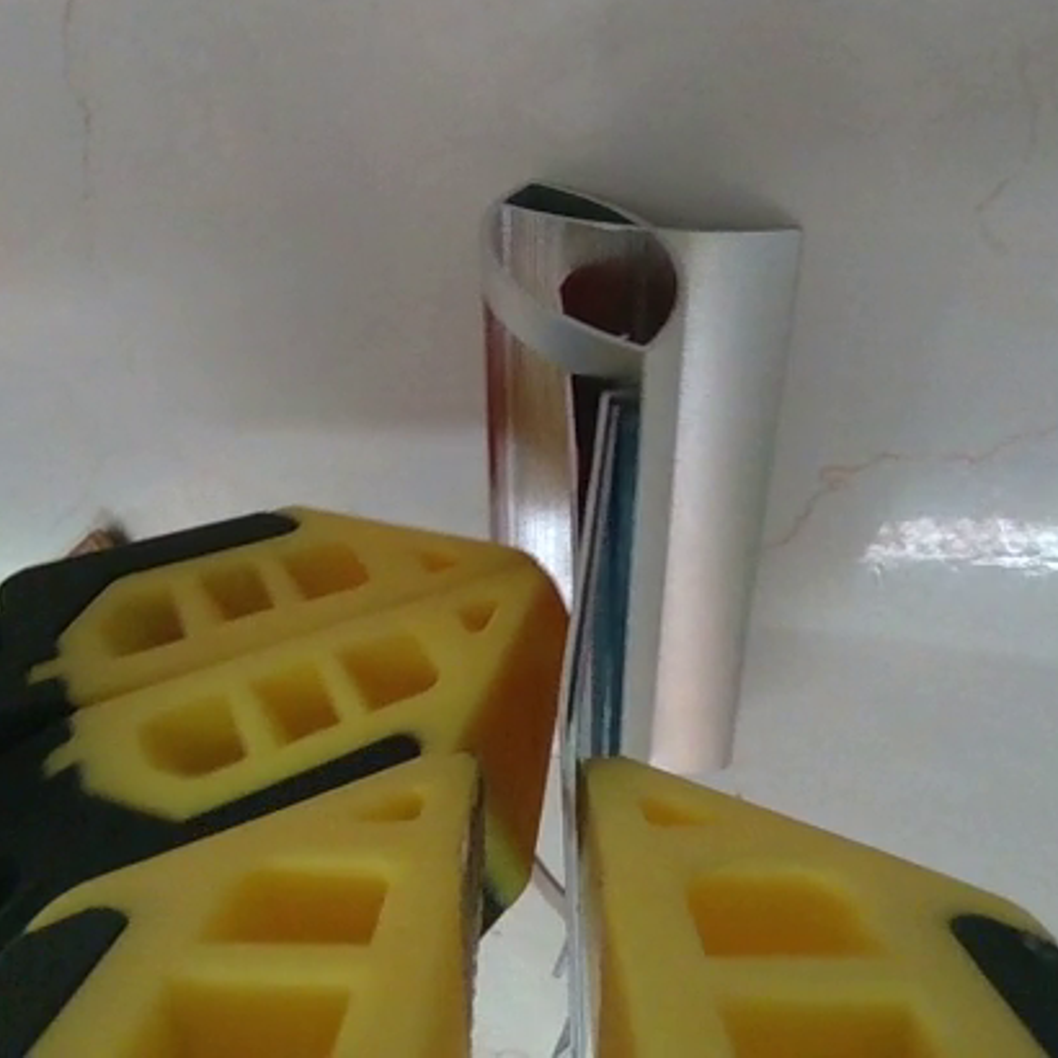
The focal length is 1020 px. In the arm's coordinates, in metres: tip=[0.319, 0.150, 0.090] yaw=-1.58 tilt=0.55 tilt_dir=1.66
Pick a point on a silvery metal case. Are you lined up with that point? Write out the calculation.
Silvery metal case: at (710, 463)
Going straight down, the gripper lands at: (806, 445)
Error right in the image ≈ -0.011 m
Error up in the image ≈ -0.001 m
Image right, in the arm's axes = (cos(yaw), sin(yaw)) = (cos(-1.58), sin(-1.58)) = (-0.009, -1.000)
Image up, in the arm's axes = (-sin(yaw), cos(yaw)) = (1.000, -0.009)
Move = error right · image right + error up · image up = -0.011 · (-0.009, -1.000) + (-0.001) · (1.000, -0.009) = (-0.001, 0.011) m
Goal = tip + move = (0.319, 0.150) + (-0.001, 0.011) = (0.318, 0.161) m
Distance to move = √((-0.001)² + 0.011²) = 0.011 m
Lined up (within 0.02 m)? 0.011 < 0.02, so yes
